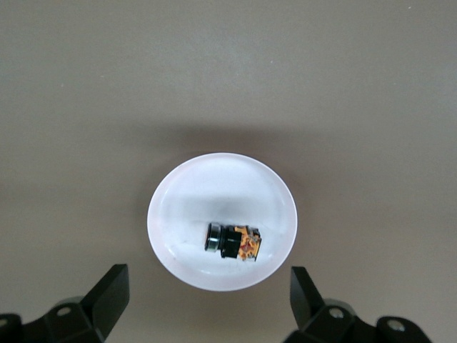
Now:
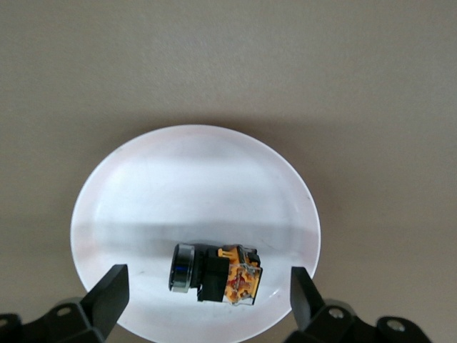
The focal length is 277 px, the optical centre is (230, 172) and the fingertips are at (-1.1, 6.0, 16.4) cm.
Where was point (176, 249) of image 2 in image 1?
[209, 225]
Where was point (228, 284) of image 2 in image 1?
[240, 247]
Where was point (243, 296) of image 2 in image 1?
[249, 256]
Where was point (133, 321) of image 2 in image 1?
[180, 270]
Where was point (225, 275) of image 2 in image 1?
[239, 243]
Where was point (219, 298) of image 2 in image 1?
[235, 256]
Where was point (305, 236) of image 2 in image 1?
[288, 222]
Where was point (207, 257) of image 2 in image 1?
[228, 231]
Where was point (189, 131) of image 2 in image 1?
[220, 155]
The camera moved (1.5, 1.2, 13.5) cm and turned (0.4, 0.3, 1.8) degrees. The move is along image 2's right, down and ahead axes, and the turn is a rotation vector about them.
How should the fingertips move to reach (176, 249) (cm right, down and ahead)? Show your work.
In image 1: (209, 225)
Lens distortion: small
Without the rotation = (209, 225) rotated by (-0.4, -0.3, -1.8) degrees = (209, 228)
Parallax in x = 209 - 176 = 33 px
Pixels from centre = 209 - 230 = -21 px
Depth = (focal length × move right - pixels from centre × move ahead) / parallax = (277 × 1.5 - (-21) × 13.5) / 33 = (415.5 - (-283.5)) / 33 = 699 / 33 = 21.2 cm
Right of the camera = (x - centre x) × depth / focal length = (176 - 230) × 21.2 / 277 = -4.1 cm
Down from the camera = (y - centre y) × depth / focal length = (249 - 172) × 21.2 / 277 = 5.9 cm
From the fingertips = (right, down, depth) - fingertips = (-4.1, 5.9, 21.2) - (-1.1, 6.0, 16.4) = (-3.0, -0.1, 4.8) cm
Between the fingers? no
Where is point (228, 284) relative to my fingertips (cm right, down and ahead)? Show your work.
In image 1: (240, 247)
Lens distortion: small
Without the rotation = (240, 247) rotated by (-0.4, -0.3, -1.8) degrees = (241, 249)
Parallax in y = 249 - 284 = -35 px
Pixels from centre = 249 - 172 = 77 px
Depth = (focal length × move down - pixels from centre × move ahead) / parallax = (277 × 1.2 - 77 × 13.5) / (-35) = (332.4 - 1039.5) / (-35) = -707.1 / (-35) = 20.2 cm
Right of the camera = (x - centre x) × depth / focal length = (228 - 230) × 20.2 / 277 = -0.1 cm
Down from the camera = (y - centre y) × depth / focal length = (284 - 172) × 20.2 / 277 = 8.2 cm
From the fingertips = (right, down, depth) - fingertips = (-0.1, 8.2, 20.2) - (-1.1, 6.0, 16.4) = (1.0, 2.2, 3.8) cm
Between the fingers? no
